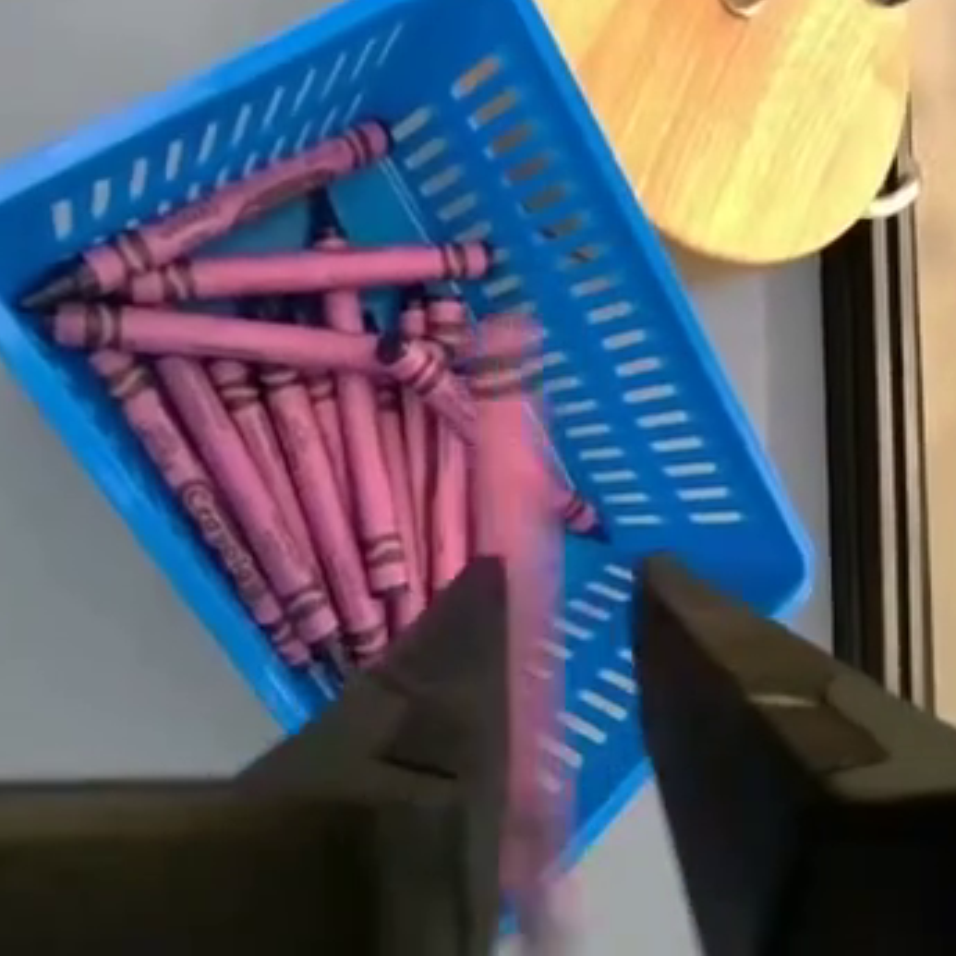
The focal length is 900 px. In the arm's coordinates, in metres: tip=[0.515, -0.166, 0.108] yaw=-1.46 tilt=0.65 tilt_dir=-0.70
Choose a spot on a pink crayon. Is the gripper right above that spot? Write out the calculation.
Pink crayon: at (306, 605)
Where the gripper would land: (314, 570)
Error right in the picture ~ -0.002 m
Error up in the picture ~ -0.007 m
Picture right, in the arm's axes = (cos(yaw), sin(yaw)) = (cos(-1.46), sin(-1.46)) = (0.111, -0.994)
Picture up, in the arm's axes = (-sin(yaw), cos(yaw)) = (0.994, 0.111)
Move = error right * picture right + error up * picture up = -0.002 * (0.111, -0.994) + (-0.007) * (0.994, 0.111) = (-0.007, 0.001) m
New position = tip + move = (0.515, -0.166) + (-0.007, 0.001) = (0.508, -0.165) m
Length of the move = sqrt((-0.007)**2 + 0.001**2) = 0.007 m
Lined up (within 0.02 m)? 0.007 < 0.02, so yes
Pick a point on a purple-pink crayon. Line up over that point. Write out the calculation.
Purple-pink crayon: at (325, 267)
Where the gripper would land: (314, 570)
Error right in the picture ~ 0.000 m
Error up in the picture ~ 0.063 m
Picture right, in the arm's axes = (cos(yaw), sin(yaw)) = (cos(-1.46), sin(-1.46)) = (0.111, -0.994)
Picture up, in the arm's axes = (-sin(yaw), cos(yaw)) = (0.994, 0.111)
Move = error right * picture right + error up * picture up = 0.000 * (0.111, -0.994) + 0.063 * (0.994, 0.111) = (0.063, 0.007) m
New position = tip + move = (0.515, -0.166) + (0.063, 0.007) = (0.578, -0.159) m
Length of the move = sqrt(0.063**2 + 0.007**2) = 0.063 m
Lined up already (within 0.02 m)? 0.063 >= 0.02, so no
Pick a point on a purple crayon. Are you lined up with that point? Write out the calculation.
Purple crayon: at (148, 248)
Where the gripper would land: (314, 570)
Error right in the picture ~ -0.037 m
Error up in the picture ~ 0.060 m
Picture right, in the arm's axes = (cos(yaw), sin(yaw)) = (cos(-1.46), sin(-1.46)) = (0.111, -0.994)
Picture up, in the arm's axes = (-sin(yaw), cos(yaw)) = (0.994, 0.111)
Move = error right * picture right + error up * picture up = -0.037 * (0.111, -0.994) + 0.060 * (0.994, 0.111) = (0.056, 0.043) m
New position = tip + move = (0.515, -0.166) + (0.056, 0.043) = (0.571, -0.123) m
Length of the move = sqrt(0.056**2 + 0.043**2) = 0.071 m
Lined up (within 0.02 m)? 0.071 >= 0.02, so no
